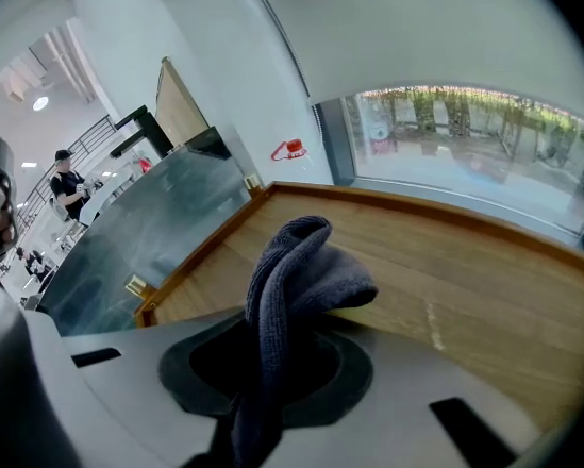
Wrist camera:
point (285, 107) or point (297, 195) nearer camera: point (297, 195)
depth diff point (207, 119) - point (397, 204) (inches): 4.3
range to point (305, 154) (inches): 12.3
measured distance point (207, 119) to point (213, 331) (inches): 15.1
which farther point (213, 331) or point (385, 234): point (385, 234)
